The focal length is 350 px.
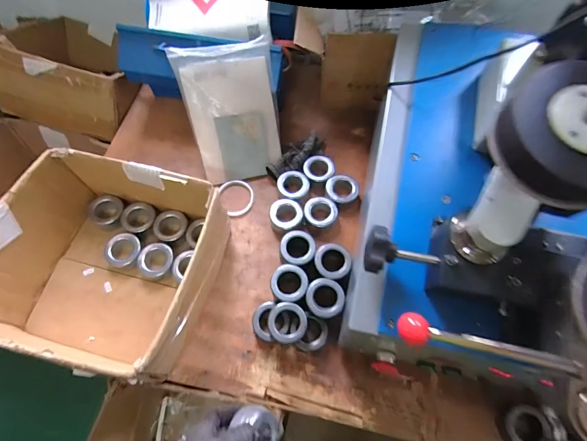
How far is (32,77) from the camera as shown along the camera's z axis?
825mm

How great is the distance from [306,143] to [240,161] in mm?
155

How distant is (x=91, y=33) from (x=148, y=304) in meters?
0.843

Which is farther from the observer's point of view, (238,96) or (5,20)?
(5,20)

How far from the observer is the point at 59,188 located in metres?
0.668

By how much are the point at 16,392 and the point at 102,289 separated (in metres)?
1.464

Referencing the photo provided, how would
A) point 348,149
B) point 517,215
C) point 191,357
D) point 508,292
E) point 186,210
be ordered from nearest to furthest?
1. point 517,215
2. point 508,292
3. point 191,357
4. point 186,210
5. point 348,149

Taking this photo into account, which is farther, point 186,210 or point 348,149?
point 348,149

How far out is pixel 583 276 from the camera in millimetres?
312

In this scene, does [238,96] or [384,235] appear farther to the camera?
[238,96]

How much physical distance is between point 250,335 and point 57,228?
1.415 feet

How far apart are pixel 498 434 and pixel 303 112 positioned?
77.8 centimetres

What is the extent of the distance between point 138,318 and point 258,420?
0.342m

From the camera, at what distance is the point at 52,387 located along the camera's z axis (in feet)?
5.764

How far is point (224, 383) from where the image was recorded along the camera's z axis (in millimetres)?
635

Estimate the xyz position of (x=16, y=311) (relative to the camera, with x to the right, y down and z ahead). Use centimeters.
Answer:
(-50.6, 16.6, 64.5)

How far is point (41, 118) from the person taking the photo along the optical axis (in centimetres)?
90.2

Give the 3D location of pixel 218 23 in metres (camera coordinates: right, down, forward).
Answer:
(-0.165, -0.435, 0.778)

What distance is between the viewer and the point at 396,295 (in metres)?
0.504

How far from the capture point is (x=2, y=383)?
157.0cm

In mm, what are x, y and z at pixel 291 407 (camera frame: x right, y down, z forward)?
(-3, 329, 622)

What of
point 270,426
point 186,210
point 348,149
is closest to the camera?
point 270,426

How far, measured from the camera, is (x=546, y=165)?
31.2 centimetres
